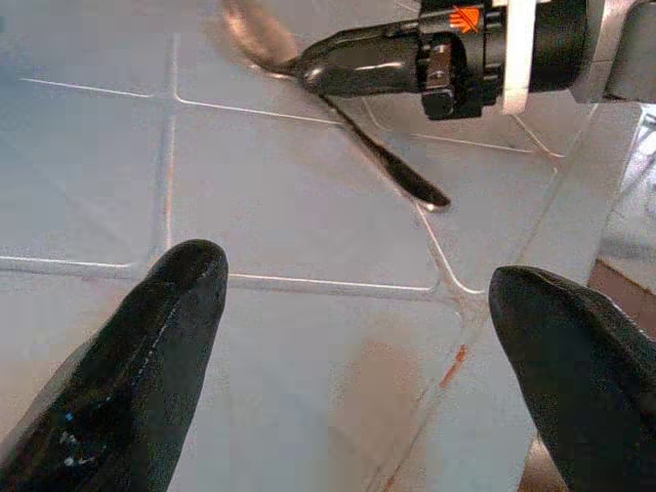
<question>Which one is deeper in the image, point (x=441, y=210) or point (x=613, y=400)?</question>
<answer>Point (x=441, y=210).</answer>
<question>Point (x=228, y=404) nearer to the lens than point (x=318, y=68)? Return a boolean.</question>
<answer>True</answer>
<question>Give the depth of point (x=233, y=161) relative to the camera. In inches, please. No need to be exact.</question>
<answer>8 inches.</answer>
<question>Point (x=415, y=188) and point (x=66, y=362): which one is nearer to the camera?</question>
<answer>Point (x=66, y=362).</answer>
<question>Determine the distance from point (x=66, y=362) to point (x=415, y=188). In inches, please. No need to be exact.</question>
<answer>7 inches.</answer>
